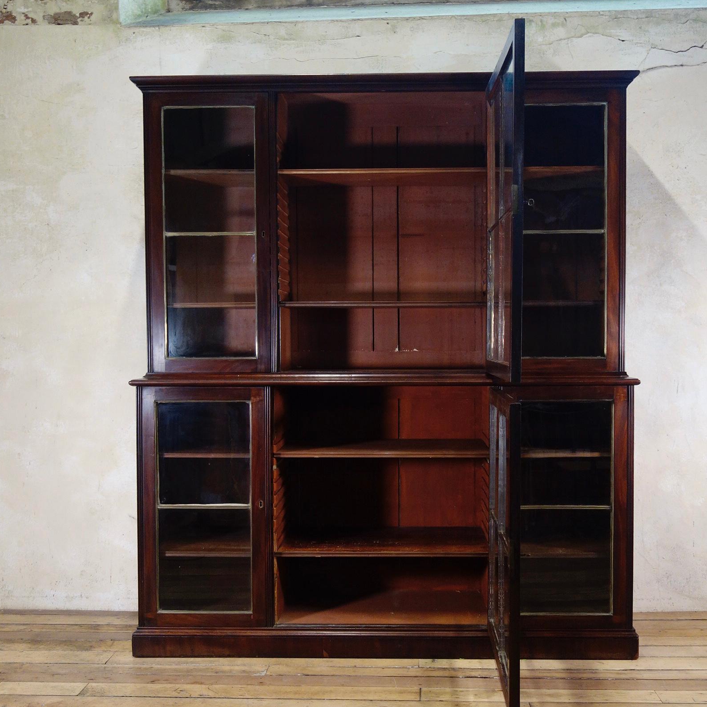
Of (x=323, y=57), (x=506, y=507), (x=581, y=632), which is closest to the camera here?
(x=506, y=507)

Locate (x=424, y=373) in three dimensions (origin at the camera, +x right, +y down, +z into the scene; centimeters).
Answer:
(29, 8, 265)

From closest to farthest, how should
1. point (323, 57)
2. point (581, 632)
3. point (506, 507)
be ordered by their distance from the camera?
point (506, 507)
point (581, 632)
point (323, 57)

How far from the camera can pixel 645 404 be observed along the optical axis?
3.05 m

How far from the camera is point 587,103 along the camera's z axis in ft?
8.53

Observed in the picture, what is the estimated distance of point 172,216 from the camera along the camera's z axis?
2.70m

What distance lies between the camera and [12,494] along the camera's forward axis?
10.6ft

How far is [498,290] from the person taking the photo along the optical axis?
2.41 metres

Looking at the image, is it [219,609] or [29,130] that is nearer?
[219,609]

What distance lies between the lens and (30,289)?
3201mm

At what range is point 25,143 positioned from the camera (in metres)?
3.21

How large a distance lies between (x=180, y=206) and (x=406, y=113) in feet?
3.46

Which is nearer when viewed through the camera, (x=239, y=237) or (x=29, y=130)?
(x=239, y=237)

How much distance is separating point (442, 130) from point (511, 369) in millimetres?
1411

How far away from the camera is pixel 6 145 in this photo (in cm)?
321

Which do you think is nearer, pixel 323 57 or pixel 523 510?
pixel 523 510

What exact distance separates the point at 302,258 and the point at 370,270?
32 centimetres

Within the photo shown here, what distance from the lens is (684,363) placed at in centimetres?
304

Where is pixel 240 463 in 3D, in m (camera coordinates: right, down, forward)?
(-0.45, 0.45, 2.68)

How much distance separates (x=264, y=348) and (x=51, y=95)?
1678 millimetres

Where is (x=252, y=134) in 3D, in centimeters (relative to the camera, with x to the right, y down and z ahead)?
(-40, -87, 269)

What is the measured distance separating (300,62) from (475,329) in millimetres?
1481

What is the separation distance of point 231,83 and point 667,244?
6.71ft
